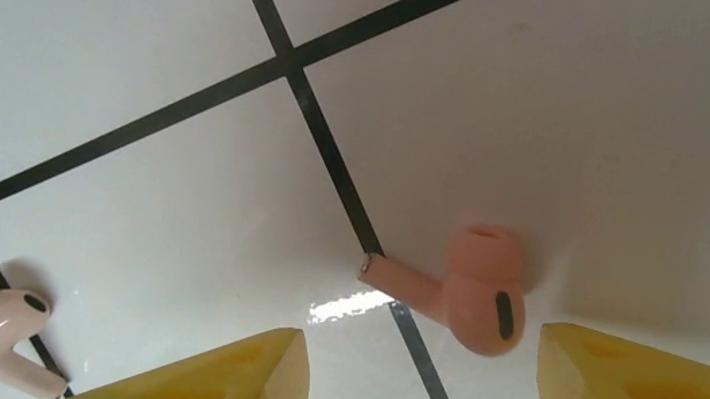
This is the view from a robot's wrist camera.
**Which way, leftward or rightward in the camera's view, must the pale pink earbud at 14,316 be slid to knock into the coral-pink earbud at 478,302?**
rightward

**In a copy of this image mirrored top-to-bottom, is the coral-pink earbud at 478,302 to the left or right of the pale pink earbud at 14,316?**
right

